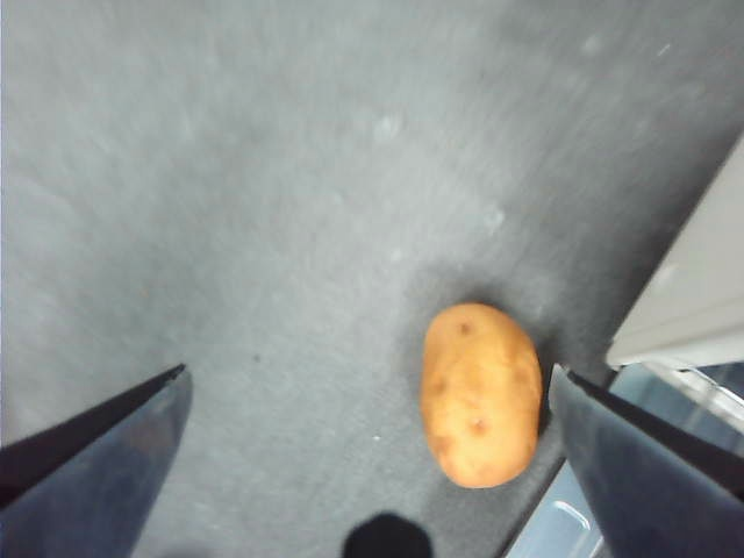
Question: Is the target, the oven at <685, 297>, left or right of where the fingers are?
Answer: Right.

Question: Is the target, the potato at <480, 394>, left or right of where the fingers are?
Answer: Right.

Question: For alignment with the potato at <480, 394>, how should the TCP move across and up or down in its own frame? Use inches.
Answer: Right by 1.9 inches / down by 2.8 inches.

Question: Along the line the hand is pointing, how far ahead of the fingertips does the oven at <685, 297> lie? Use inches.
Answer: ~3.3 inches.

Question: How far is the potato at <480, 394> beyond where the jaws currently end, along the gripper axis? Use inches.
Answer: ~3.9 inches.

